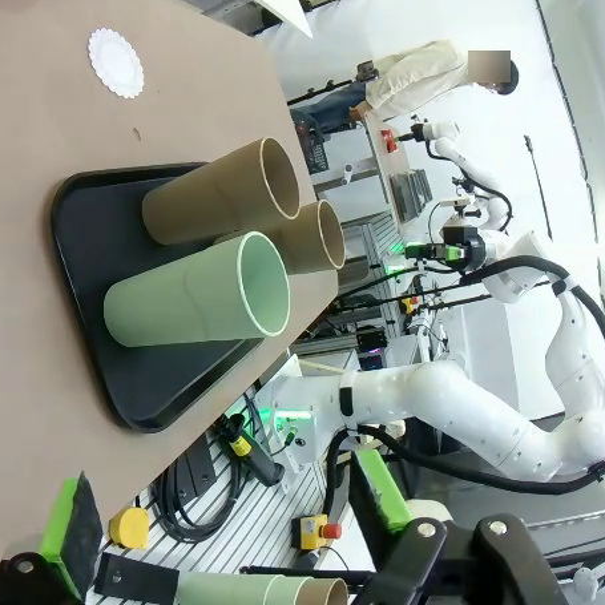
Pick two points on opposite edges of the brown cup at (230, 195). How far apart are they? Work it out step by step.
Real size ≈ 17.1 cm
Edges: (145, 226), (294, 173)
Size in the image = √((294 - 145)² + (226 - 173)²) = 158 px
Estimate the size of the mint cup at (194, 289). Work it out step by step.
Real size ≈ 16.9 cm
Edges: (105, 298), (288, 281)
Size in the image = √((288 - 105)² + (298 - 281)²) = 184 px
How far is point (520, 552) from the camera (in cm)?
7.6
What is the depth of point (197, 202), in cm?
47.4
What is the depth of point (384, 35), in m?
2.874
